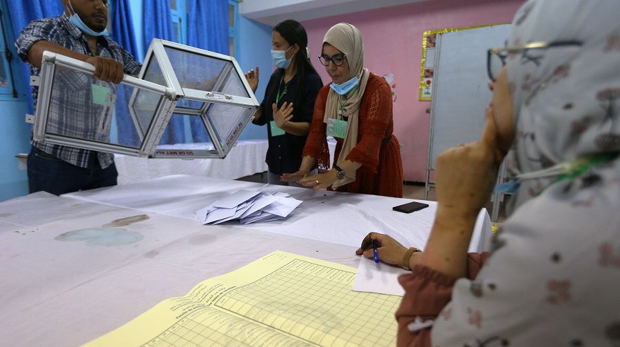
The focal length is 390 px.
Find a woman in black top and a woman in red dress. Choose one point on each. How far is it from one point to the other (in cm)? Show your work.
Woman in black top: pixel (286, 99), depth ~ 185.7 cm
Woman in red dress: pixel (351, 125), depth ~ 154.7 cm
Offset across the image ~ 31.9 cm
Depth offset = 185.7 - 154.7 = 31.0 cm
Distance = sqrt(offset across the image**2 + depth offset**2) = sqrt(31.9**2 + 31.0**2) = 44.5 cm
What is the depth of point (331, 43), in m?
1.520
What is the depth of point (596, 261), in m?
0.480
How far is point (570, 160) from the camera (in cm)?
52.2
